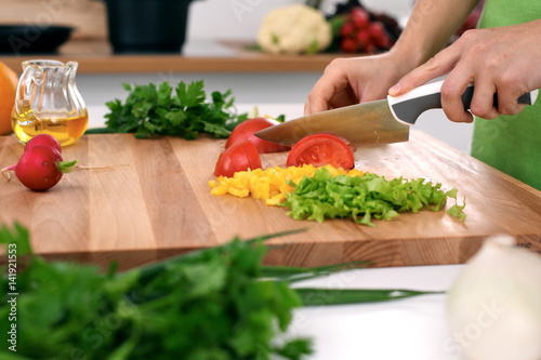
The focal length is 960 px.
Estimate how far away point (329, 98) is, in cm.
116.6
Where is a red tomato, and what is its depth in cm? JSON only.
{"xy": [321, 151], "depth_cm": 103.6}
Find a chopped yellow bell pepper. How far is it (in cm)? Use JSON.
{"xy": [269, 182], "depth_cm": 92.8}
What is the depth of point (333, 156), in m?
1.035
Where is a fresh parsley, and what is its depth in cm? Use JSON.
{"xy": [172, 111], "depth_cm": 118.5}
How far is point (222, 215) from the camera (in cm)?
89.1
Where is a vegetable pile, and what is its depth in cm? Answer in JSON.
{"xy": [337, 194], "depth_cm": 87.8}
